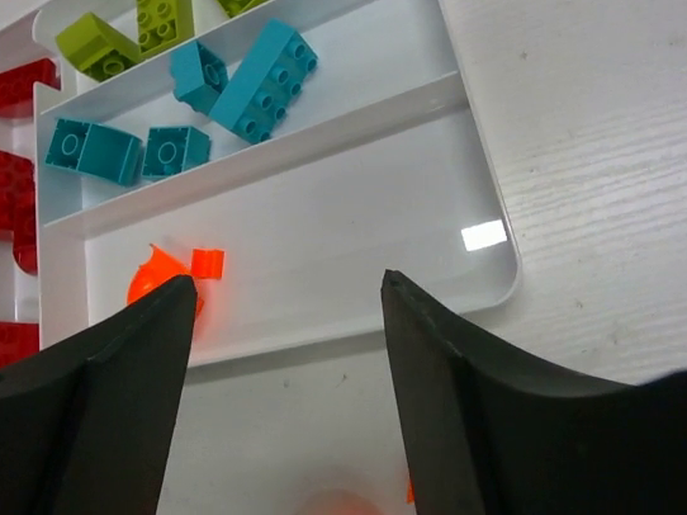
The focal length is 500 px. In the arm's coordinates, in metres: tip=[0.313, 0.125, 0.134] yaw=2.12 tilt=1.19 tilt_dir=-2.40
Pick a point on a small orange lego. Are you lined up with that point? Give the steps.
Small orange lego: pixel (208, 260)
Spot straight below the gripper: (394, 312)
Offset right in the image ≈ -0.103 m
Offset up in the image ≈ 0.034 m
Image right, in the arm's axes = (cos(yaw), sin(yaw)) = (cos(2.12), sin(2.12)) = (-0.522, 0.853)
Image up, in the arm's axes = (-sin(yaw), cos(yaw)) = (-0.853, -0.522)
Move = offset right * image right + offset up * image up = -0.103 * (-0.522, 0.853) + 0.034 * (-0.853, -0.522) = (0.025, -0.106) m
Target = tip + move = (0.313, 0.125) + (0.025, -0.106) = (0.338, 0.019) m
Length of the move = sqrt(0.025^2 + (-0.106)^2) = 0.109 m
Lined up (within 0.02 m)? 0.109 >= 0.02, so no
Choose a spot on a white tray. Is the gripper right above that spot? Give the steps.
White tray: pixel (372, 183)
Spot straight below the gripper: (394, 312)
Offset right in the image ≈ -0.006 m
Offset up in the image ≈ 0.066 m
Image right, in the arm's axes = (cos(yaw), sin(yaw)) = (cos(2.12), sin(2.12)) = (-0.522, 0.853)
Image up, in the arm's axes = (-sin(yaw), cos(yaw)) = (-0.853, -0.522)
Move = offset right * image right + offset up * image up = -0.006 * (-0.522, 0.853) + 0.066 * (-0.853, -0.522) = (-0.053, -0.040) m
Target = tip + move = (0.313, 0.125) + (-0.053, -0.040) = (0.260, 0.085) m
Length of the move = sqrt((-0.053)^2 + (-0.040)^2) = 0.066 m
Lined up (within 0.02 m)? 0.066 >= 0.02, so no
